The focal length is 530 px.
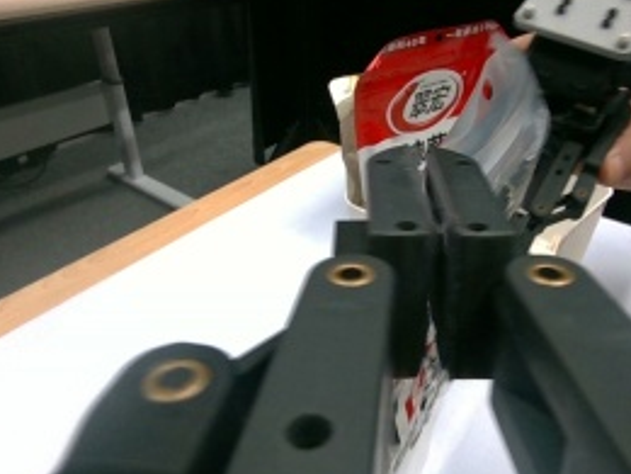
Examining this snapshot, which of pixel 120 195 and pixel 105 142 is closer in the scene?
pixel 120 195

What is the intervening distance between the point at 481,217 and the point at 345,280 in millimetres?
26

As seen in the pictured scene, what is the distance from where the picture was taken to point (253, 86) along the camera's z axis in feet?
5.294

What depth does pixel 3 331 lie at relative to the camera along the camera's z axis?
19.17 inches

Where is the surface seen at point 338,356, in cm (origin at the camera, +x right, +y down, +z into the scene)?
(0.3, 1.4, 6.1)

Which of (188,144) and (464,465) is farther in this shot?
(188,144)

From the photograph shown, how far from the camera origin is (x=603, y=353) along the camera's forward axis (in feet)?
0.187

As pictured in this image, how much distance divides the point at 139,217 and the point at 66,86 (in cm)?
68.3

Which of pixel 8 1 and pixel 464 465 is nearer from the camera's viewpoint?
pixel 464 465

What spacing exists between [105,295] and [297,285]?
17.3cm

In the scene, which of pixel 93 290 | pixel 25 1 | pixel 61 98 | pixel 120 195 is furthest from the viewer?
pixel 120 195

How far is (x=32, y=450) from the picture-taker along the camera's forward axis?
1.239ft

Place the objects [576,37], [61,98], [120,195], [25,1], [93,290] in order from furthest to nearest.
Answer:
[120,195]
[61,98]
[25,1]
[93,290]
[576,37]

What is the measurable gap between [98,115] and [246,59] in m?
1.084

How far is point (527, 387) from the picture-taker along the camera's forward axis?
7.3cm

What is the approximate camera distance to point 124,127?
1.888m

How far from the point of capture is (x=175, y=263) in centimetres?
54.3

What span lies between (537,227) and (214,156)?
2.048 m

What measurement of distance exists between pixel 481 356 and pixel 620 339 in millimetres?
31

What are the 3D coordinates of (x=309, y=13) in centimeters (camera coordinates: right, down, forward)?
(-1.4, -58.5, 136.8)

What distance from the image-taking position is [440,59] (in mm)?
446

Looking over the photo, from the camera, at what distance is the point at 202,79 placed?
2636 millimetres

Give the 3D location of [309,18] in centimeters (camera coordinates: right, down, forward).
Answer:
(-1.4, -57.5, 137.7)
